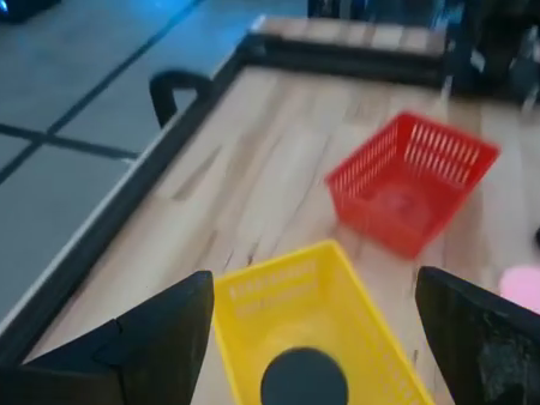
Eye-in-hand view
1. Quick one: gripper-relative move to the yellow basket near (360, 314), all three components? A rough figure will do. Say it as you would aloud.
Right five centimetres, then down eleven centimetres, then forward sixteen centimetres.
